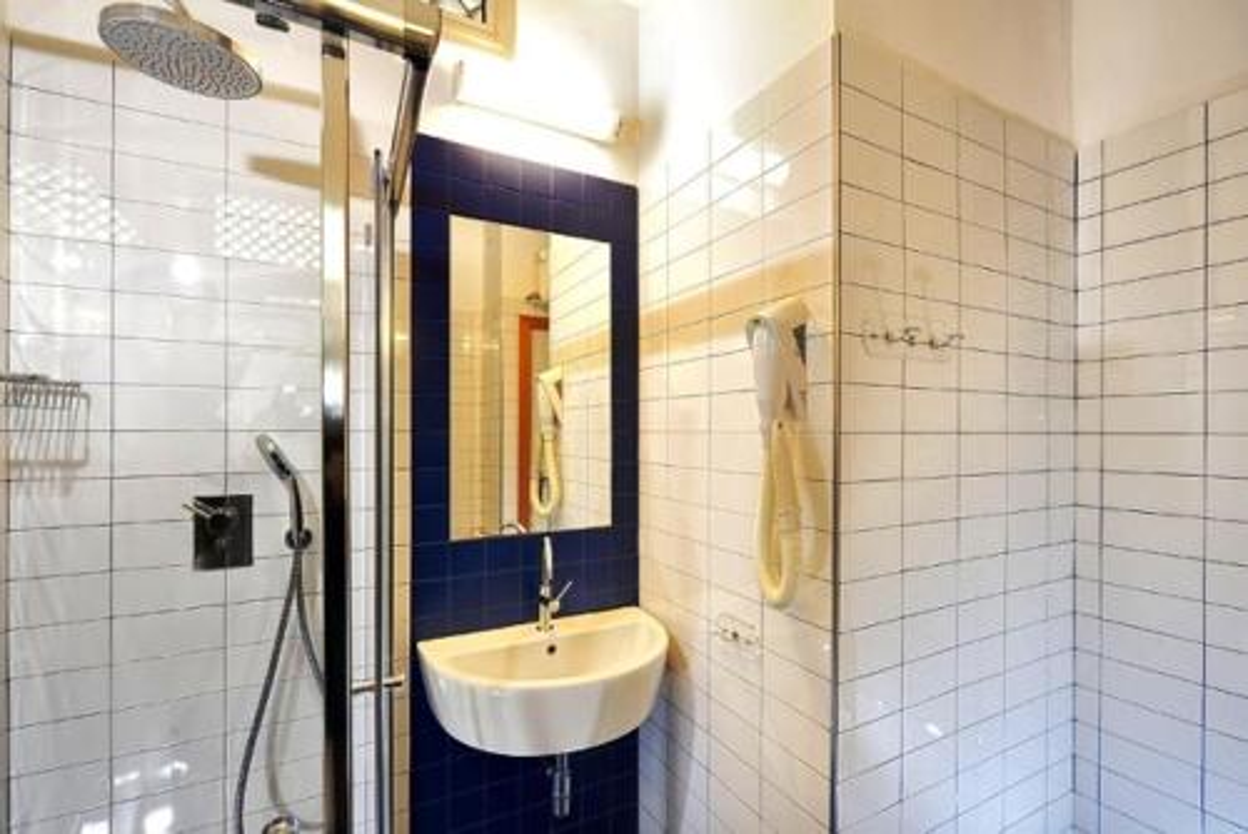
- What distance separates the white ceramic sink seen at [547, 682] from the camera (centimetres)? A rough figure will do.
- 130 centimetres.
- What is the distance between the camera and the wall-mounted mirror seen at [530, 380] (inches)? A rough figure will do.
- 65 inches.
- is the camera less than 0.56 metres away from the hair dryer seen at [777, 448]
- Nope.
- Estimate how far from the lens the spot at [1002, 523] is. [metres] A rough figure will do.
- 1.41 metres.
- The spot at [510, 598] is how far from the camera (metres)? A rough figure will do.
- 1.59 metres.
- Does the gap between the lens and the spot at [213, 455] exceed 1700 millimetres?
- Nope.
